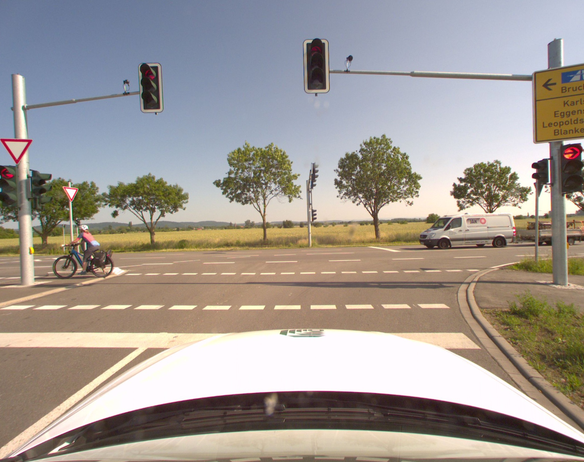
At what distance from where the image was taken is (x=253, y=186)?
3240cm

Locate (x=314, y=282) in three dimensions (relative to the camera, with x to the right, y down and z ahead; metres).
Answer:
(0.63, 1.40, 7.53)

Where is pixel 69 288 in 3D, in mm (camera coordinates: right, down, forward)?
(-6074, 1548, 7563)

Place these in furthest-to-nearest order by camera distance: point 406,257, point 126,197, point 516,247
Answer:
point 126,197, point 516,247, point 406,257

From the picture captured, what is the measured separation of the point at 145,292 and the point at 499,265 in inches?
456

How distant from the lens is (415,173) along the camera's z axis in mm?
31645

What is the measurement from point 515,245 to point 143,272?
22.4 metres

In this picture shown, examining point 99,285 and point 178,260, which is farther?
point 178,260

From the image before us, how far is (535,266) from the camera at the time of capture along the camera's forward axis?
8742 mm

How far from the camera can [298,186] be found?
35698 mm

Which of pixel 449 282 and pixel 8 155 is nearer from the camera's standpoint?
pixel 449 282

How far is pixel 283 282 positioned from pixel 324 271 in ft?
7.21

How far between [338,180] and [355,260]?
78.6 feet

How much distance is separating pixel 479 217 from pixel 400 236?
704 inches

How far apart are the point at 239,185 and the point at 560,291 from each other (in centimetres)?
2933

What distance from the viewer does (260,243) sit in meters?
33.3

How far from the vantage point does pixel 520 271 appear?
843 cm

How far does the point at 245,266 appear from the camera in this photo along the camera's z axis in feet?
37.4

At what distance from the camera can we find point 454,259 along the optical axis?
1186 centimetres

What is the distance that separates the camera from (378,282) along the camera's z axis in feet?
24.3

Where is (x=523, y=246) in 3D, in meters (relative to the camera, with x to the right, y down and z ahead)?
(15.54, 0.99, 17.77)

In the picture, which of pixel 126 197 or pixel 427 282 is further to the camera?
pixel 126 197

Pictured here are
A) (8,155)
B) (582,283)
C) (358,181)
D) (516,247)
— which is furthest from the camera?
(358,181)
